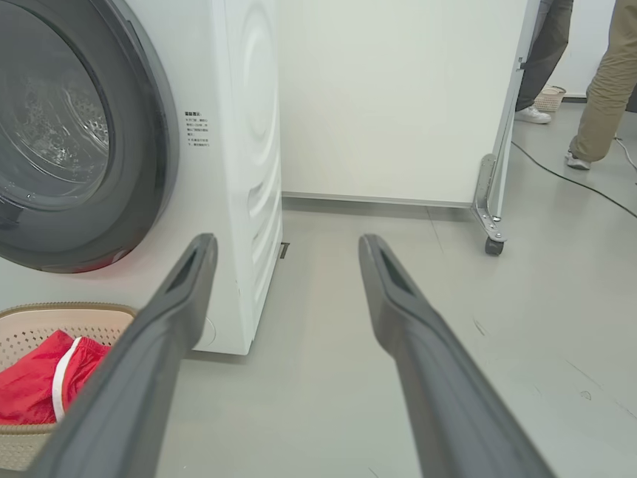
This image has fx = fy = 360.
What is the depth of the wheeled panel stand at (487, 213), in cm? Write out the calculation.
True size ≈ 25.0 cm
Edges: (481, 160), (492, 254)
Size in the image = sqrt((492 - 481)^2 + (254 - 160)^2) = 95 px
Depth = focal length * true size / size in the image = 360 * 25.0 / 95 = 94.7 cm
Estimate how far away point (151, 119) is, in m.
0.408
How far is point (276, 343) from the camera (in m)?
0.695
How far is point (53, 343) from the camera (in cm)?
54.7
